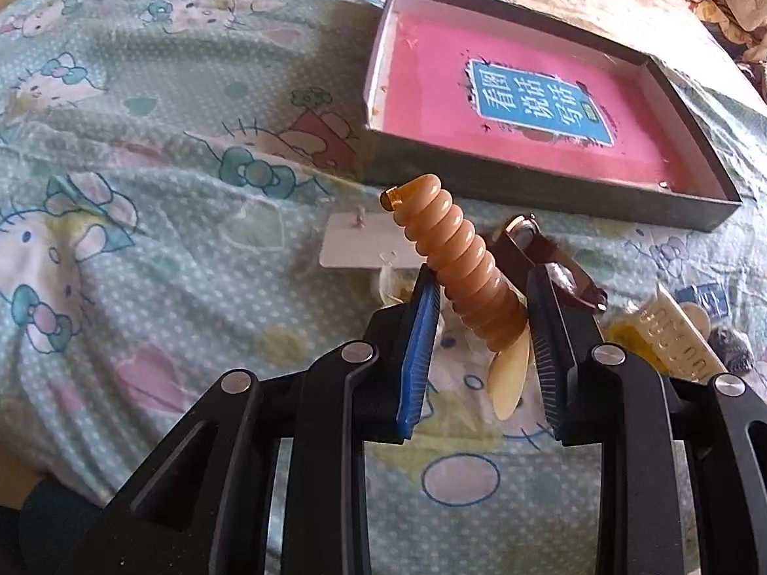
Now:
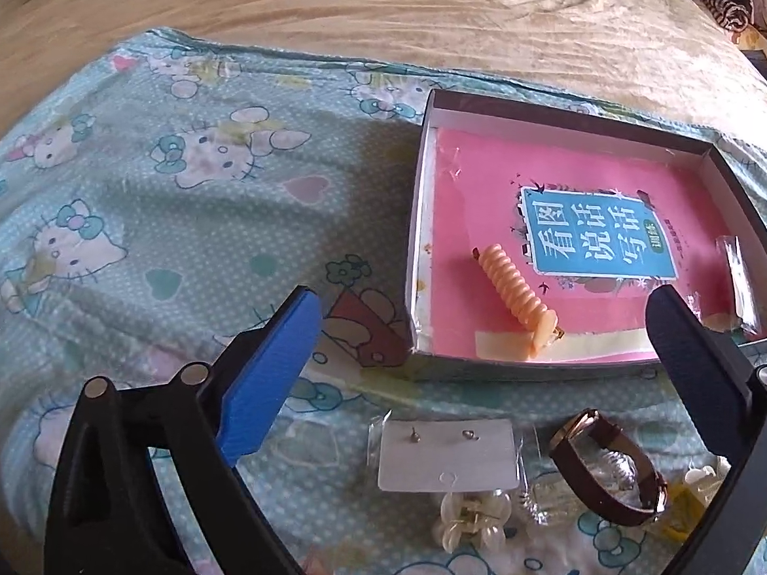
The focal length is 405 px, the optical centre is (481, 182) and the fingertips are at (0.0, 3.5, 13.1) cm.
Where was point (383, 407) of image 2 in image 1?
[332, 192]
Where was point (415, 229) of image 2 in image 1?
[373, 71]
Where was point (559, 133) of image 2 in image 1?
[507, 26]
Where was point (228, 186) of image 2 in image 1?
[212, 31]
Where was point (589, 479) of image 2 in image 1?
[526, 263]
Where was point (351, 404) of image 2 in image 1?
[303, 191]
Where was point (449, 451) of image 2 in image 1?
[391, 236]
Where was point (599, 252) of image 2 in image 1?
[538, 111]
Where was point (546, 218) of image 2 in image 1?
[491, 82]
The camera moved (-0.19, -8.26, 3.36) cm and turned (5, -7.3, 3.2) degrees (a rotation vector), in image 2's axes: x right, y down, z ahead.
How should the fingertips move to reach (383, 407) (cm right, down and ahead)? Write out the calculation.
Same point in image 1: (332, 192)
Lens distortion: too large to triangulate
Depth by eye: about 16.9 cm
Right of the camera: about -4.7 cm
Down from the camera: about 10.8 cm
From the fingertips = (right, down, depth) - fingertips = (-4.7, 10.8, 16.9) - (0.0, 3.5, 13.1) = (-4.7, 7.3, 3.8) cm
Between the fingers? no
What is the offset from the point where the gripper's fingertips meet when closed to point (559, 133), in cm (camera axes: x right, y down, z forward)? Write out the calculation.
Same point in image 1: (507, 26)
Lens distortion: too large to triangulate
Depth by eye: about 36.3 cm
Right of the camera = (x - centre x) * depth / focal length = (559 - 481) * 36.3 / 405 = 7.0 cm
Down from the camera = (y - centre y) * depth / focal length = (133 - 182) * 36.3 / 405 = -4.4 cm
From the fingertips = (right, down, depth) - fingertips = (7.0, -4.4, 36.3) - (0.0, 3.5, 13.1) = (7.0, -7.9, 23.2) cm
Between the fingers? no
